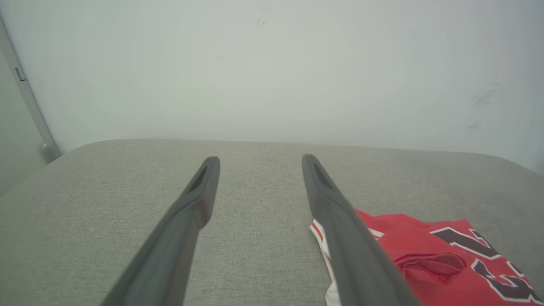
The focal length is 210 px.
The spot at pixel x=423, y=262 closer than 300 millimetres to the lens?
Answer: yes
The spot at pixel x=270, y=273 closer than 370 millimetres to the lens?
Answer: yes
The spot at pixel x=69, y=57 closer than 300 millimetres to the lens?
Answer: no
The spot at pixel x=260, y=245 closer than 100 millimetres to the lens?
Answer: no
The spot at pixel x=56, y=246 closer than 500 millimetres to the lens?
Answer: yes
The spot at pixel x=70, y=60 closer than 200 millimetres to the lens?
Answer: no
Estimate how far from the lens the spot at pixel x=326, y=43 is. Measure in mm.
Answer: about 555 millimetres
